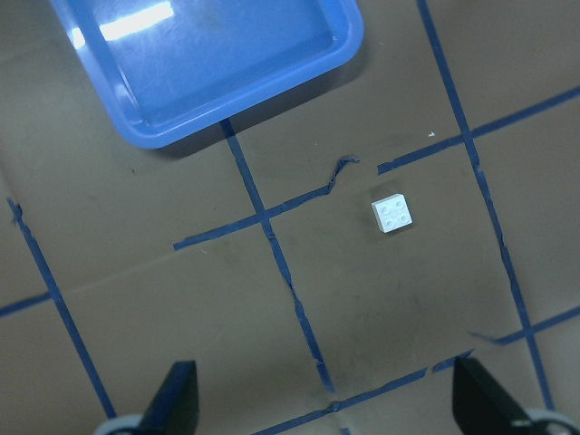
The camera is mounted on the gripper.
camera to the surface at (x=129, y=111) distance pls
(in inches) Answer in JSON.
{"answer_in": 17}
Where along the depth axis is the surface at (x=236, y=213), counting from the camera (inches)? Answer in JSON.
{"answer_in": 18}
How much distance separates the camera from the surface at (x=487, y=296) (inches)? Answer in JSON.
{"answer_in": 19}
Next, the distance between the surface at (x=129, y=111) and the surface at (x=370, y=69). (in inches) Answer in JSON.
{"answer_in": 10}
